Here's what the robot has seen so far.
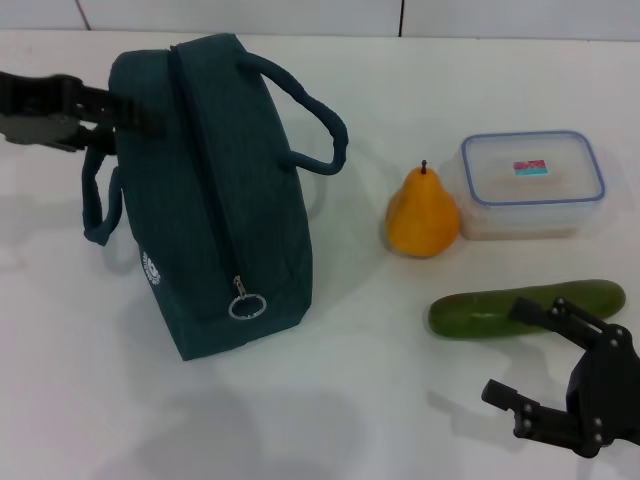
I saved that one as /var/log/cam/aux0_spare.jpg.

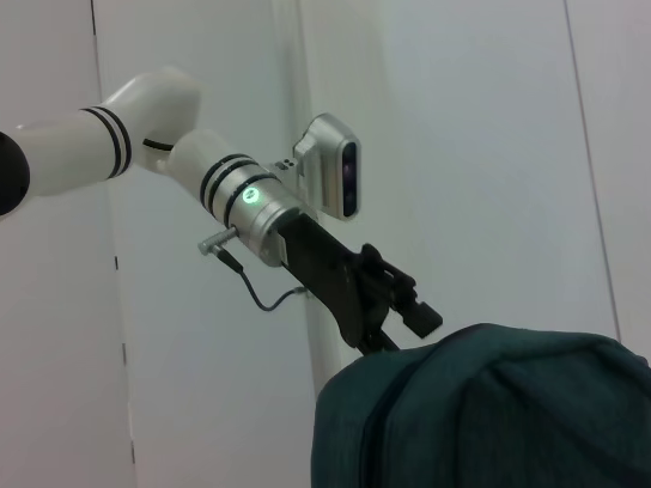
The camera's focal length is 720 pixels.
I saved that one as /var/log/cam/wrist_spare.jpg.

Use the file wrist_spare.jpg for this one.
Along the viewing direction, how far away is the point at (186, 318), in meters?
1.22

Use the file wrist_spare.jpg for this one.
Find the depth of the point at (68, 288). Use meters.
1.20

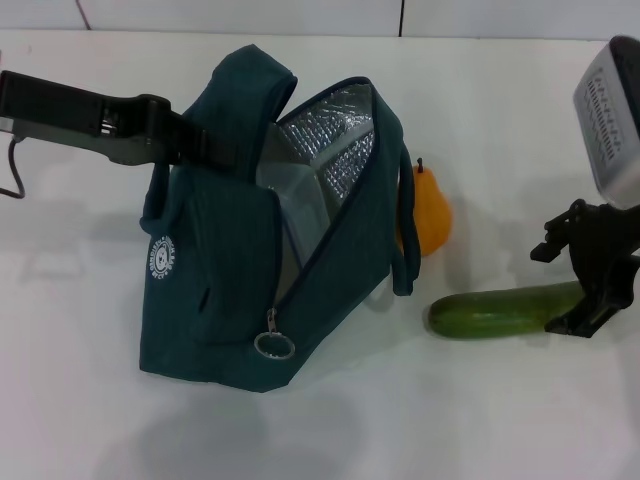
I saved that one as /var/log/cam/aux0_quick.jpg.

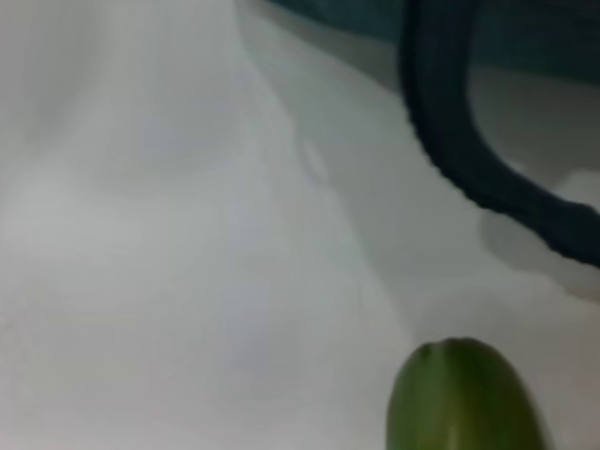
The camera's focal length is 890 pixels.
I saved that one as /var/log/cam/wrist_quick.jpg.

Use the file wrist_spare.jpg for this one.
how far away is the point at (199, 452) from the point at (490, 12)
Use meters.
0.83

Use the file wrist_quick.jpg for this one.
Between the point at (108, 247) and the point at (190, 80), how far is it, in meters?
0.06

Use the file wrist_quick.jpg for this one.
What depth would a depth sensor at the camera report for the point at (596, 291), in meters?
0.26

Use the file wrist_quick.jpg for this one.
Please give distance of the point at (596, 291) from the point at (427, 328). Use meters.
0.05

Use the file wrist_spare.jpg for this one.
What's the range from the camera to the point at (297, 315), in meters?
1.23

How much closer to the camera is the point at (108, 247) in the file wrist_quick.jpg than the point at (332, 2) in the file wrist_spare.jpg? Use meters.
0.80

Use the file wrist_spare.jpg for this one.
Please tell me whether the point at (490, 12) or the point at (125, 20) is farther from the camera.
point at (125, 20)

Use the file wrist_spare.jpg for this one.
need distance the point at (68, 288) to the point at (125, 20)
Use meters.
0.47

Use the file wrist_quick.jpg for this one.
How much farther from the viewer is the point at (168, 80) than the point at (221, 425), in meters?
0.05

